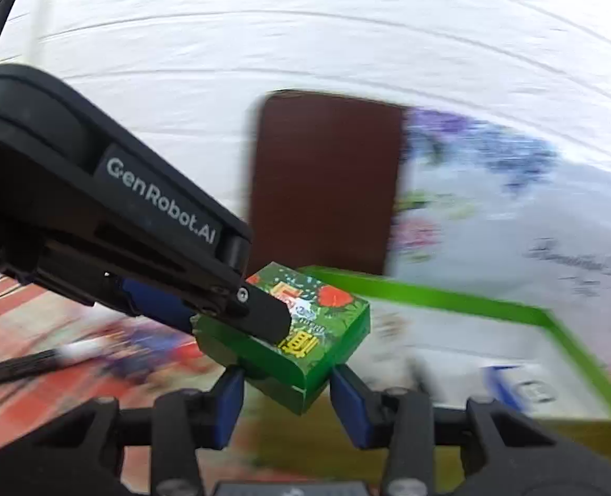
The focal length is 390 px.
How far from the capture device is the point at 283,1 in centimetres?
37.9

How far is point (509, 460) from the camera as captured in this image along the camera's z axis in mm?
57

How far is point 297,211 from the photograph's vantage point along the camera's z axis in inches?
16.42

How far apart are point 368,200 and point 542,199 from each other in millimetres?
194

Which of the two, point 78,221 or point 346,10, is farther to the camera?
point 346,10

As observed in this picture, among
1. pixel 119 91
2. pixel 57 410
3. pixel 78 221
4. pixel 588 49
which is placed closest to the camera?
pixel 78 221

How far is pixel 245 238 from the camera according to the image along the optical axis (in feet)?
0.33

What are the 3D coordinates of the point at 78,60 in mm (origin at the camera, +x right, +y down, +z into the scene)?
(-310, -269, 429)

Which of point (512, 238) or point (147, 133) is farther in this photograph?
point (147, 133)

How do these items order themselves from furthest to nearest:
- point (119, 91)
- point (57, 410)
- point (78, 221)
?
point (119, 91)
point (57, 410)
point (78, 221)

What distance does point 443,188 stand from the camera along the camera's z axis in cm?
37.8

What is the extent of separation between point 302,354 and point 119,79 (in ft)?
1.53

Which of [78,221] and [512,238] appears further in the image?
[512,238]

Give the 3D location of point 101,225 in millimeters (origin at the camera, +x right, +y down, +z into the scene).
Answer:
(-43, -5, 74)

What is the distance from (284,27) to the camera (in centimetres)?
38.8

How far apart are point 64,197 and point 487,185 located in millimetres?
391

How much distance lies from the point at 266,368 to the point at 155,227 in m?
0.07

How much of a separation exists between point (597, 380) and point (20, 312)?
55.5cm

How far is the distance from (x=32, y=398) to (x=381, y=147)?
0.39 meters

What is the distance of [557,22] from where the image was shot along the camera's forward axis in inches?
12.98

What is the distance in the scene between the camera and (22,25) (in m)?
0.42

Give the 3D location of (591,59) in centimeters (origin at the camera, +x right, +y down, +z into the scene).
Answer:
(34.3, -23.7, 33.2)

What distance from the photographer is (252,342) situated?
12.3 cm
